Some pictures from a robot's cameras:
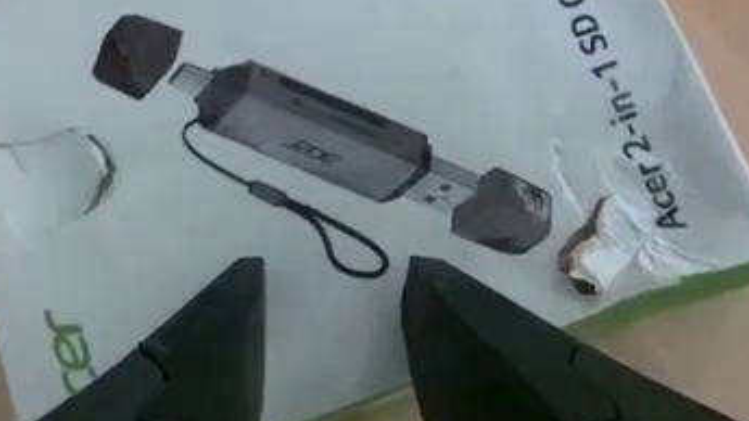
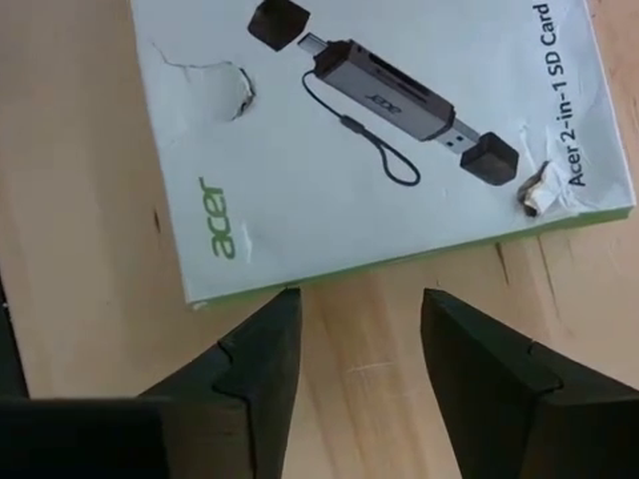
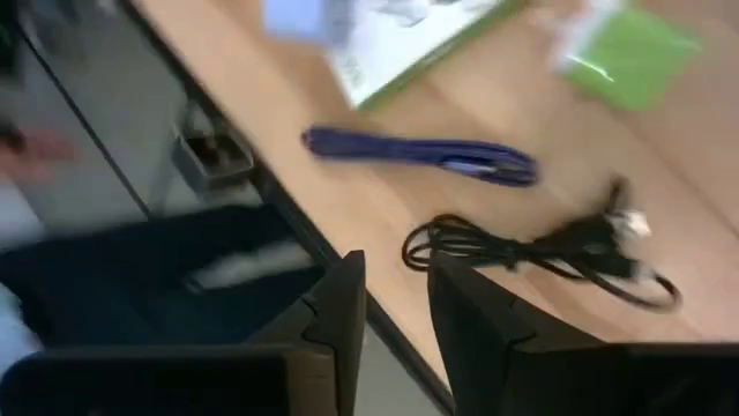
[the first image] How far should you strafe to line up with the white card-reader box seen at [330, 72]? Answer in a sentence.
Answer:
The side offset from the fingertips to the white card-reader box seen at [330, 72] works out to 3 mm to the left.
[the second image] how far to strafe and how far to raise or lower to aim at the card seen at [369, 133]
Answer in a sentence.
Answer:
Pointing the fingers straight at the card seen at [369, 133] calls for a shift of 0 mm to the right and 42 mm up.
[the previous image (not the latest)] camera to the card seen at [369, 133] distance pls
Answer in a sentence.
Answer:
In camera coordinates, the card seen at [369, 133] has a depth of 108 mm.
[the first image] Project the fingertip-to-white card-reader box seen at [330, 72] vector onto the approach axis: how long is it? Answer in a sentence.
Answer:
Ignoring sideways offset, the white card-reader box seen at [330, 72] is ahead of the fingertips along the approach axis by 16 mm.
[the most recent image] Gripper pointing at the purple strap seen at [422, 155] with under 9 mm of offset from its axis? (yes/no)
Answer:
no
